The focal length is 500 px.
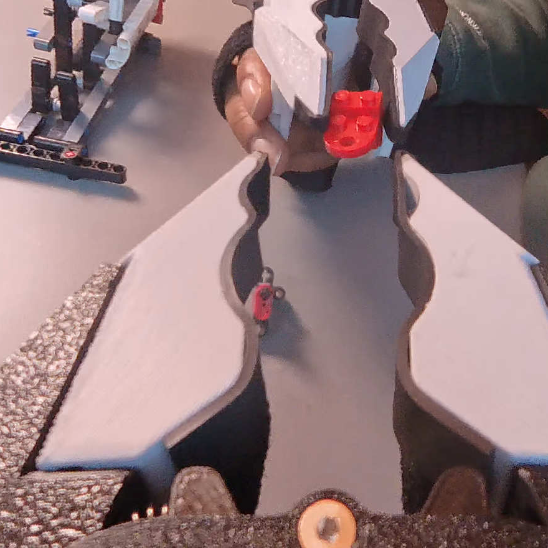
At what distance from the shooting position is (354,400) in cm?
22.3

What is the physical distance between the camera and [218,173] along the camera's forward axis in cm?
30.7

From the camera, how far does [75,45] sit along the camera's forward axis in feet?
1.06

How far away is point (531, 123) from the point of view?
14.73 inches

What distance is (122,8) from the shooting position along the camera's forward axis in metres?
0.28

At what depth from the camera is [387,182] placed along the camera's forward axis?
0.33 m
